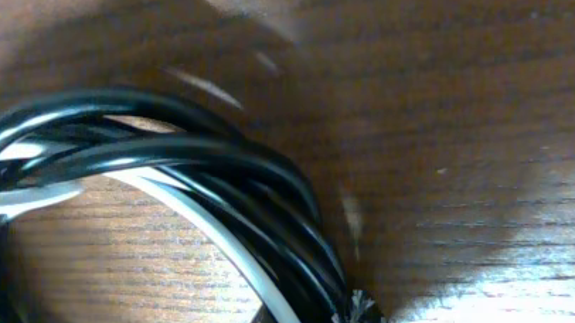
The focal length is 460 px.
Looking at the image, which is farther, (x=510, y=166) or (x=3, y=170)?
(x=3, y=170)

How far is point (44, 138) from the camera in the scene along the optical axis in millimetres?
93

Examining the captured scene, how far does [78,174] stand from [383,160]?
0.186ft

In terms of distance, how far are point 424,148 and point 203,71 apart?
0.040 meters

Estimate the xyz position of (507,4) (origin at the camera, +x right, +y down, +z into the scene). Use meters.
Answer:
(0.030, -0.022, 0.062)

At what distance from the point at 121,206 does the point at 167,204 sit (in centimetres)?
1.9

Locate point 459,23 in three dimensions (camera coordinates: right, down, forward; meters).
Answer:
(0.025, -0.020, 0.065)

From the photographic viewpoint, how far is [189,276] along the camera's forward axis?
10.5cm

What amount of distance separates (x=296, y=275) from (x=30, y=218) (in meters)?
0.070

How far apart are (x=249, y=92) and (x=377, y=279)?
4.3 centimetres

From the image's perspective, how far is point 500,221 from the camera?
0.075 metres

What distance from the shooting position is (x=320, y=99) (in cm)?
7.7

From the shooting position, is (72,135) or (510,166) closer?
(510,166)

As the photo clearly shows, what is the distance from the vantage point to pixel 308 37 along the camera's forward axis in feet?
0.241

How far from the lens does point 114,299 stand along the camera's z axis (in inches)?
4.62

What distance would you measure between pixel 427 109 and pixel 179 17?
44mm

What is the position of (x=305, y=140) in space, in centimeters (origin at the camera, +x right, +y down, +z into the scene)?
(0.3, -0.4, 8.1)

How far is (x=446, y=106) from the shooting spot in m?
0.071

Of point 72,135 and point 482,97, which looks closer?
point 482,97

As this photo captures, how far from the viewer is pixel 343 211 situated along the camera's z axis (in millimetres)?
85

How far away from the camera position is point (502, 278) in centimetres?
7.9
